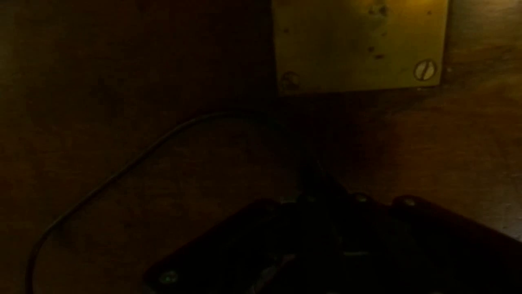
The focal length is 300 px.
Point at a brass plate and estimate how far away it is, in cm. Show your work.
Position in the image: (358, 48)
Edge pixels: (274, 47), (445, 47)
Apparent size = 445 - 274 = 171 px
True size ≈ 7.9 cm
Distance from the camera = focal length * true size / apparent size = 300 * 7.9 / 171 = 13.9 cm
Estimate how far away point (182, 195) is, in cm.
18.3
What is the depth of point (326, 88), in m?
0.151
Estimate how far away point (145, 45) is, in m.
0.155
